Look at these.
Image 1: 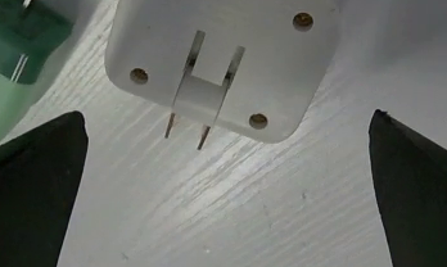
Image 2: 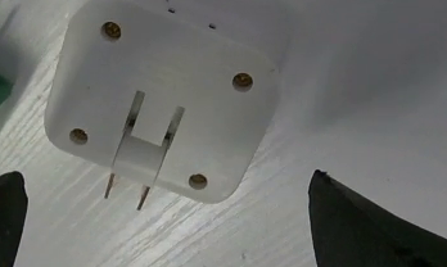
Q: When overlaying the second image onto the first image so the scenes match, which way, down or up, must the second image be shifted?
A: Up
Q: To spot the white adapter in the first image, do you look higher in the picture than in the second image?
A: Yes
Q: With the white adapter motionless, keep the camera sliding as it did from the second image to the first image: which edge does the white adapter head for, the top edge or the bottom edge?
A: The top edge
